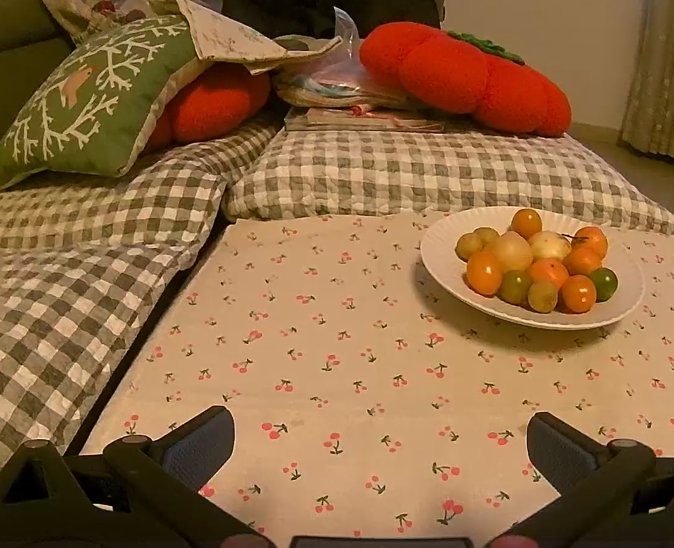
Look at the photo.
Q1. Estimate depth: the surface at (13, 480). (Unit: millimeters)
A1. about 67 mm

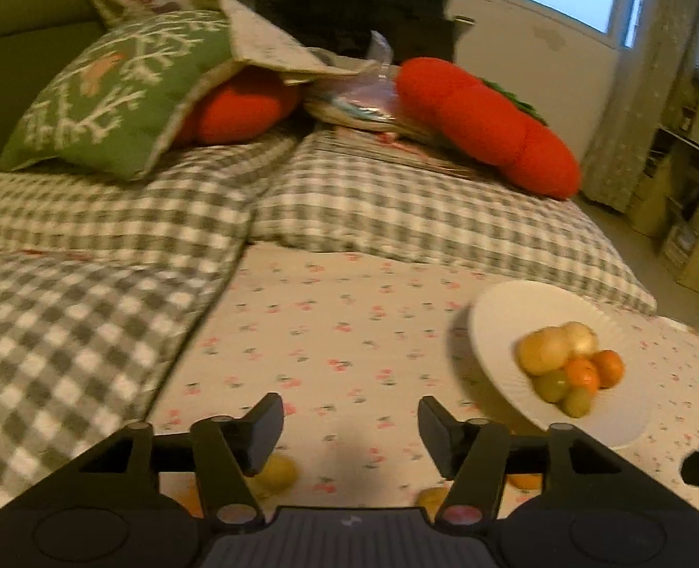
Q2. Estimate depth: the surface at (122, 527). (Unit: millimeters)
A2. about 45 mm

